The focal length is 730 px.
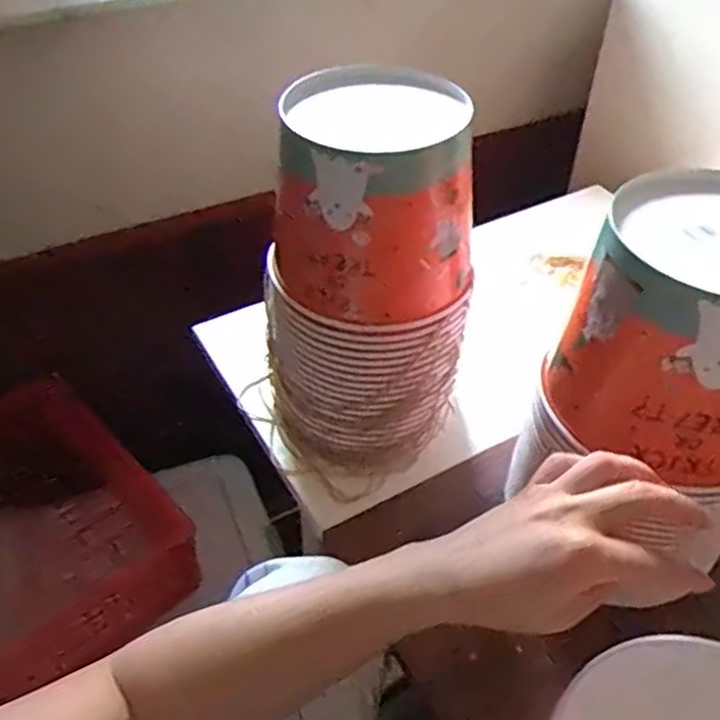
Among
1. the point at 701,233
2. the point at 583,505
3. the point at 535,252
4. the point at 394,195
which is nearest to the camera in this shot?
the point at 583,505

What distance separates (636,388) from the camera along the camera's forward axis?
41.8 centimetres

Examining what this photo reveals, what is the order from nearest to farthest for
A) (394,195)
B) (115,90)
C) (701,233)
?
(701,233) → (394,195) → (115,90)

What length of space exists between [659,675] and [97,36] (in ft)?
2.760

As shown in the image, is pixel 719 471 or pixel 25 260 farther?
pixel 25 260

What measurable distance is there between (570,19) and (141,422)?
3.113 feet

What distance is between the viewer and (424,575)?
0.374 meters

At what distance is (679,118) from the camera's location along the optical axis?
109.6cm

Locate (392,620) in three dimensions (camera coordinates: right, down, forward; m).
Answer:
(0.016, 0.133, 0.369)

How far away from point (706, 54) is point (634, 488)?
3.006 ft

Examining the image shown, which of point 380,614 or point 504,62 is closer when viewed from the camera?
point 380,614

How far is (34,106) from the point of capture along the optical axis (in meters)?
0.947

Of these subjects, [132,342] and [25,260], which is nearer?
[25,260]

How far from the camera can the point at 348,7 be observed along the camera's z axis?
0.947 m

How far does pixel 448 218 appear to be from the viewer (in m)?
0.502

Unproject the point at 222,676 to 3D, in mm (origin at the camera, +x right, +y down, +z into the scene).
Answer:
(-72, 167, 382)

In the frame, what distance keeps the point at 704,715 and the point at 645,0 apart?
931 millimetres

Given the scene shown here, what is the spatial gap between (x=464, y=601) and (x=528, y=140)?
3.096 ft

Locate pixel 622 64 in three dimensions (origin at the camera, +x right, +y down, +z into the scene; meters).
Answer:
(0.389, -0.437, 1.074)

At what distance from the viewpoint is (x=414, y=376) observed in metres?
0.578

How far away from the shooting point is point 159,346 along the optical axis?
1115 millimetres

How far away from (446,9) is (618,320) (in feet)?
2.506

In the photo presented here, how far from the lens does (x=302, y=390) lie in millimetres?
622
